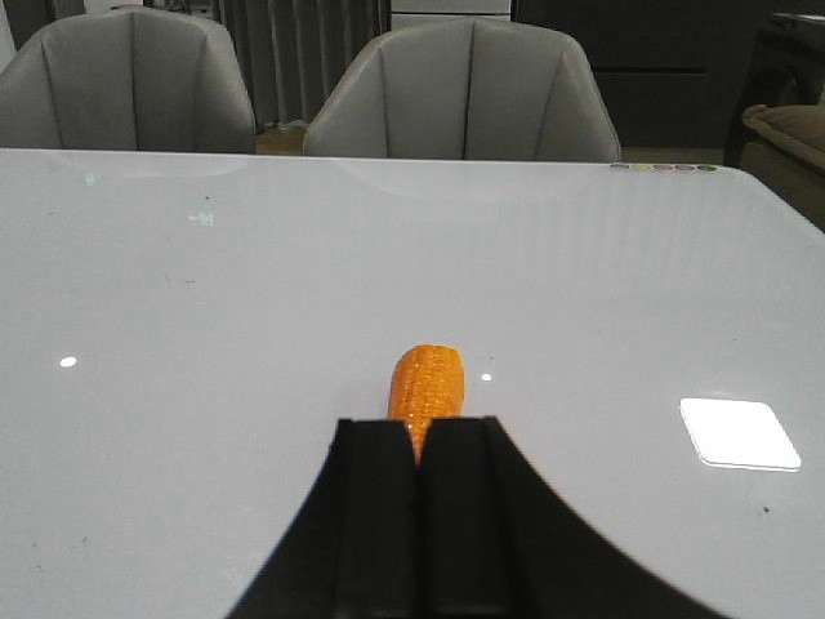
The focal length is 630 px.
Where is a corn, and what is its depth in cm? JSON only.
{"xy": [428, 377], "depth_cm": 35.8}
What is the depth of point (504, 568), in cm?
8.3
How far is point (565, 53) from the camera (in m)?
0.974
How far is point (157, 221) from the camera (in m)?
0.685
